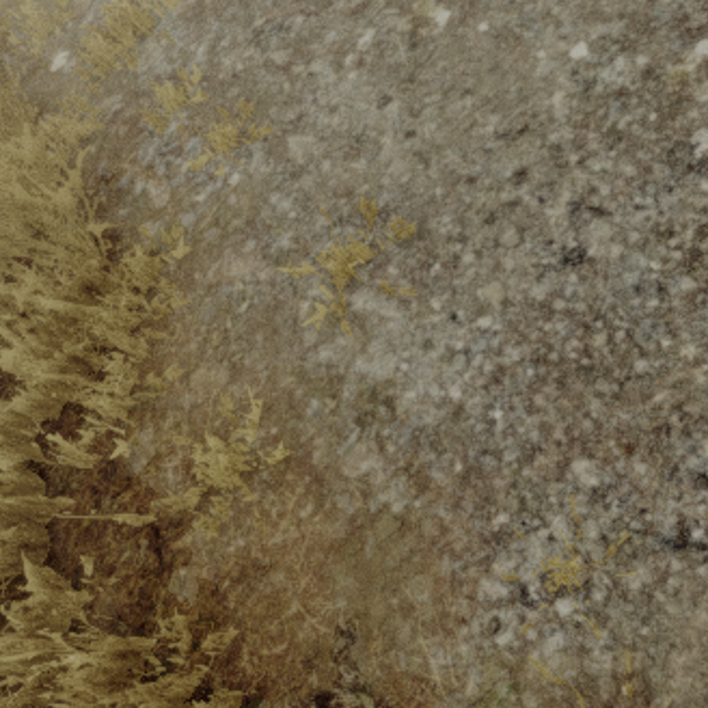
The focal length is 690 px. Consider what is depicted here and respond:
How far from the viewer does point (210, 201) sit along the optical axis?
11.4 ft

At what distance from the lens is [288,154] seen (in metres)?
3.31

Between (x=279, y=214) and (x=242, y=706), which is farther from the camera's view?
(x=279, y=214)

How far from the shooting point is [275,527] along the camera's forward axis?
2.54 metres

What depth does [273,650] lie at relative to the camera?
2.35 metres

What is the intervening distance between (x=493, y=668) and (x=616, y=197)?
160 cm

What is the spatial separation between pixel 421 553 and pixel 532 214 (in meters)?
1.27

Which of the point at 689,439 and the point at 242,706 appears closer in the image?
the point at 689,439

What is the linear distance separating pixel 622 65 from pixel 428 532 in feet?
6.07

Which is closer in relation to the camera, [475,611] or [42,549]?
[475,611]

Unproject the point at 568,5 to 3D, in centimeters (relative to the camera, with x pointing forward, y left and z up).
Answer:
(279, -88, 140)

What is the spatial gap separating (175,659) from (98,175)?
2685 millimetres

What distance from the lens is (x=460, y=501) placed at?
2.21 meters

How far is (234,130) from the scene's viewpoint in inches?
140

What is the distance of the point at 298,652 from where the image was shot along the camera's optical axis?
230 centimetres

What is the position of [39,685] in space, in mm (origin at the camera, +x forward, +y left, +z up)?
(2646, 1150, -1239)

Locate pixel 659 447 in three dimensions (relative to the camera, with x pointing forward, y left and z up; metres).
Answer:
(1.95, -0.91, -0.28)

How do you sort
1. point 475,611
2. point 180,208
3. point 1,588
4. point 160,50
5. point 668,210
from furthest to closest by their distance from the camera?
1. point 160,50
2. point 180,208
3. point 1,588
4. point 668,210
5. point 475,611

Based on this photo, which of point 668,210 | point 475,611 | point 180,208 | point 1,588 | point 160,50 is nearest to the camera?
point 475,611

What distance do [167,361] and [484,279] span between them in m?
1.50

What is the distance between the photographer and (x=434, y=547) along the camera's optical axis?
2.19 meters

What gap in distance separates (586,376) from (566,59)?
1.34 metres

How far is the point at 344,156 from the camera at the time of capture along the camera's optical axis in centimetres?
312
